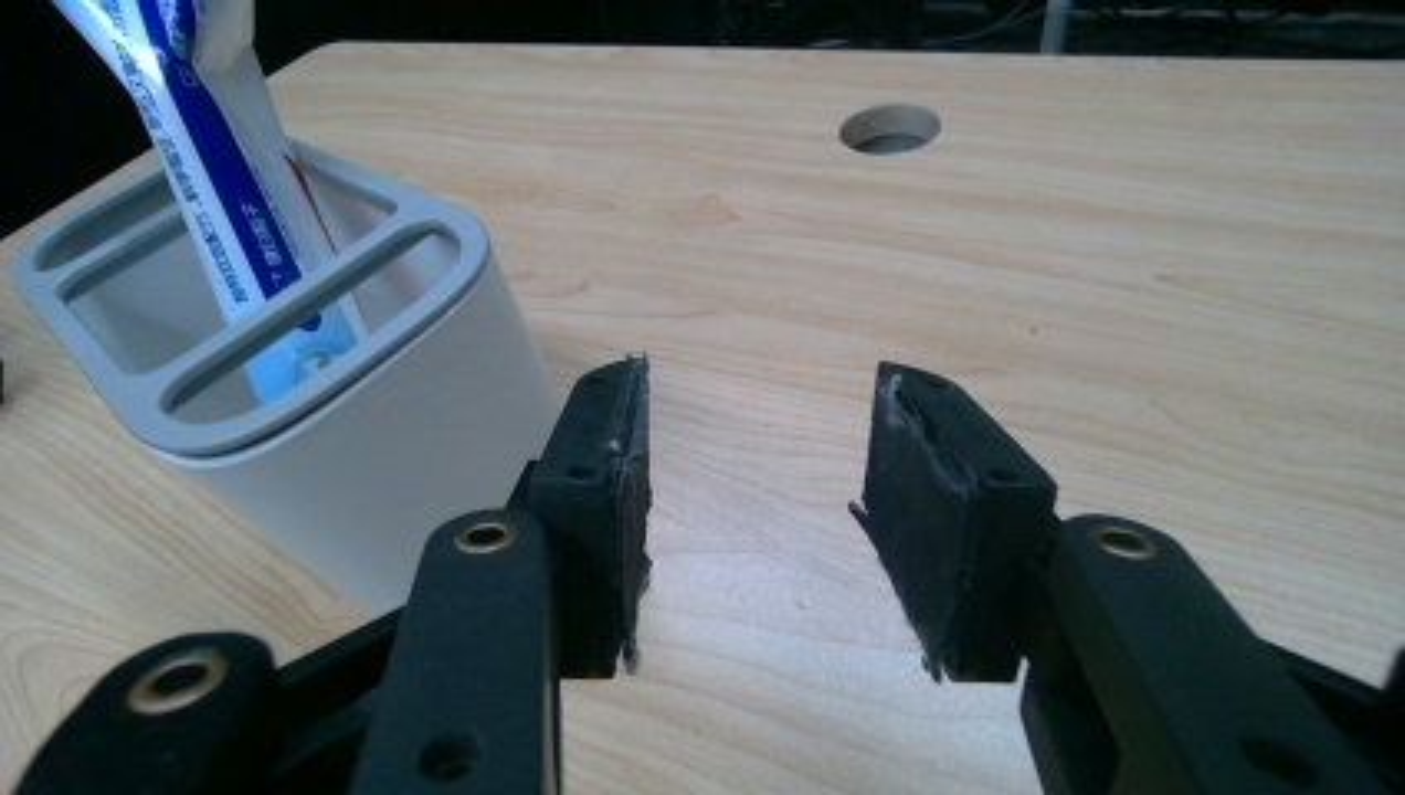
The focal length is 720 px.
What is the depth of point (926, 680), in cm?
18.4
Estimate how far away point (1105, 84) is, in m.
0.35
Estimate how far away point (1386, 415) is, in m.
0.21
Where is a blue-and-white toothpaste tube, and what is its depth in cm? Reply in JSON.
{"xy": [173, 44], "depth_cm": 15.8}
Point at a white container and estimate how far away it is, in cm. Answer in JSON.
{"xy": [395, 438], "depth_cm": 14.2}
